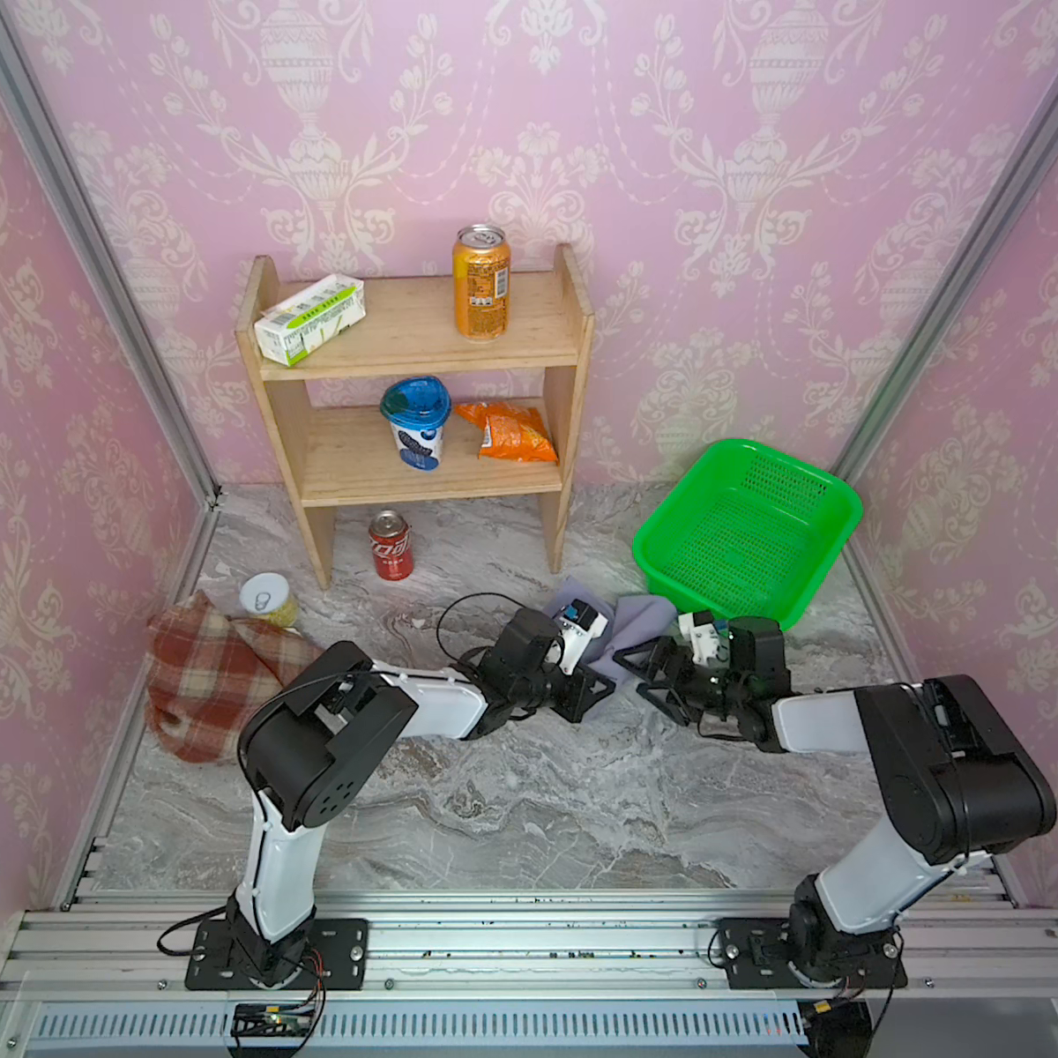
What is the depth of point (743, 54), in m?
0.737
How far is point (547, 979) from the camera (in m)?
0.746
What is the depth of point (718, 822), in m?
0.852
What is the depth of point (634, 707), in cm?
95.1
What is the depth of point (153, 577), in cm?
109.9
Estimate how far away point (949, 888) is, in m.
0.803
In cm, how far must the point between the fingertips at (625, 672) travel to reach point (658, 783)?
15.4
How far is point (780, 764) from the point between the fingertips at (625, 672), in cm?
23.9
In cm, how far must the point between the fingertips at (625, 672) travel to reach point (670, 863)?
25.0
